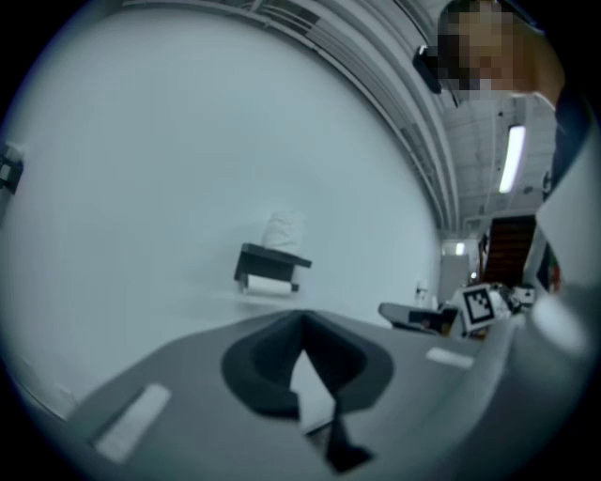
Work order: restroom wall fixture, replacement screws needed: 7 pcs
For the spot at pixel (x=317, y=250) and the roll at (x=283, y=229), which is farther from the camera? the spot at pixel (x=317, y=250)
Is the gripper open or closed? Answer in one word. Open
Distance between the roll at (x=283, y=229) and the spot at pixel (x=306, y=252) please 179 mm
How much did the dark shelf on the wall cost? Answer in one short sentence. The photo doesn't show what the shelf cost, so I can't tell.
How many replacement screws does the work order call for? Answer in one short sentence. The work order calls for 7 pcs.
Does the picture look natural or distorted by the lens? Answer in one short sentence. It looks distorted, with a strong fisheye curve and dark corners.
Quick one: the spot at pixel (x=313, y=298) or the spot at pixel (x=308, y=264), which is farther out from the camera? the spot at pixel (x=313, y=298)
